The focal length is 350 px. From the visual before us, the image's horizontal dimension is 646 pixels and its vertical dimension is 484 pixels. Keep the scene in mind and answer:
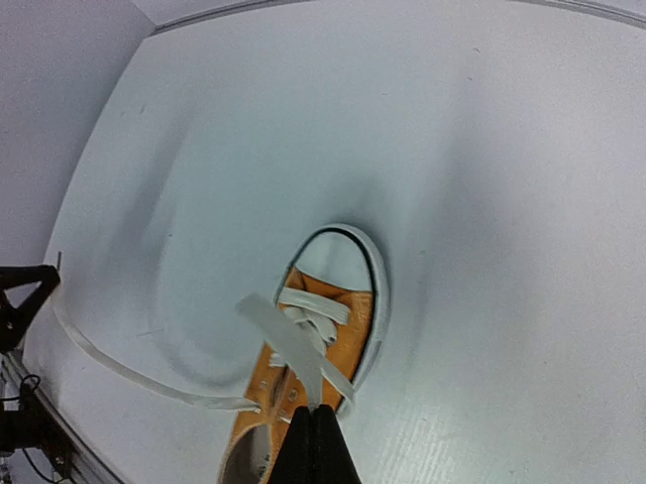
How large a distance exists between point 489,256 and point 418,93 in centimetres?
17.4

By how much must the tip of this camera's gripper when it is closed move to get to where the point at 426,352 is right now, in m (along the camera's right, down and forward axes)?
(0.083, 0.034, 0.158)

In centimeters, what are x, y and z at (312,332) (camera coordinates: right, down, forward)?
(-0.2, 6.2, 23.7)

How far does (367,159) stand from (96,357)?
1.374 ft

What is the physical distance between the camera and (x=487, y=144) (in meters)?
0.275

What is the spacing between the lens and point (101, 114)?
0.557 meters

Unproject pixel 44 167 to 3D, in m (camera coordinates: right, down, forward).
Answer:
(-0.494, -0.137, 0.493)

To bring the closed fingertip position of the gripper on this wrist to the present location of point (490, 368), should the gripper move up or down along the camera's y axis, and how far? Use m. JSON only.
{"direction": "down", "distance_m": 0.044}

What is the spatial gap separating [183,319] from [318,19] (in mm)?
407

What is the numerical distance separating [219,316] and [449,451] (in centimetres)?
24.2

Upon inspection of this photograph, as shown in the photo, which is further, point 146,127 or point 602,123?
point 146,127

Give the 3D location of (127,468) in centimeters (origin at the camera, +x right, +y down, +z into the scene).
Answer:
(-23.4, 28.2, 32.7)

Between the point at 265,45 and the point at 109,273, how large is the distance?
0.375 meters

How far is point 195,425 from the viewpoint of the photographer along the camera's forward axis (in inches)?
12.11

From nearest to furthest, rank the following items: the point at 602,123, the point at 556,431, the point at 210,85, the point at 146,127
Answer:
1. the point at 556,431
2. the point at 602,123
3. the point at 210,85
4. the point at 146,127

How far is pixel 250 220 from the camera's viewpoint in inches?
13.60

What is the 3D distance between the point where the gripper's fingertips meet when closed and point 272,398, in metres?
0.142

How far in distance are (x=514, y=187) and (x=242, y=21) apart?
0.458m

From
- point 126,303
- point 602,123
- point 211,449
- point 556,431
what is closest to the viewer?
point 556,431

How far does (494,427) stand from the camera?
0.706 feet

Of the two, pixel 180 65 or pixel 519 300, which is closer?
pixel 519 300

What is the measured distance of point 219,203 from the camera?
36.7cm

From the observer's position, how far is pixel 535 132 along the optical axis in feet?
0.852

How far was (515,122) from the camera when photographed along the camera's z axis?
269 mm

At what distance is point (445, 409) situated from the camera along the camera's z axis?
233mm

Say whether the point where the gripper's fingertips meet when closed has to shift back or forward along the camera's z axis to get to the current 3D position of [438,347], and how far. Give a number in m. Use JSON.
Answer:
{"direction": "forward", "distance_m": 0.155}

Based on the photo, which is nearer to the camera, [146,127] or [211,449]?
[211,449]
